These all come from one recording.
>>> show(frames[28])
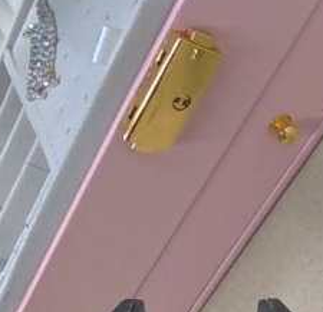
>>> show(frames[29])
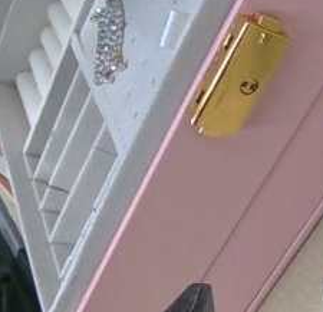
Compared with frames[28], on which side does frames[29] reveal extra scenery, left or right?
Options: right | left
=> left
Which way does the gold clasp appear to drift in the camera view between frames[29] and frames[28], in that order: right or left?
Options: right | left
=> left
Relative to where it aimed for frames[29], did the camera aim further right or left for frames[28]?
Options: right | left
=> right
